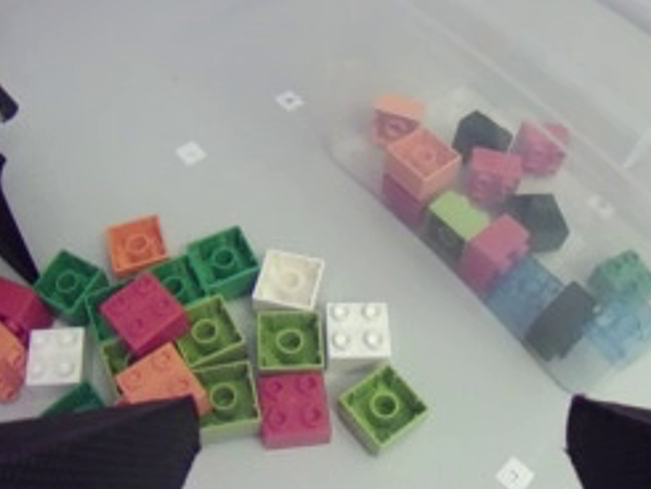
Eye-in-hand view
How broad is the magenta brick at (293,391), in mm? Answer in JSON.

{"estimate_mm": 31}

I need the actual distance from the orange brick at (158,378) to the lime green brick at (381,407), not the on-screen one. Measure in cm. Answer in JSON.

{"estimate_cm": 10.7}

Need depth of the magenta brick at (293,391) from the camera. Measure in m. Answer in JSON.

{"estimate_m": 0.278}

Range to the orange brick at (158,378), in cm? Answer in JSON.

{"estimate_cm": 24.8}

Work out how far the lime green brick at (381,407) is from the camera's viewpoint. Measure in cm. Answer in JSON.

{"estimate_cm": 28.7}

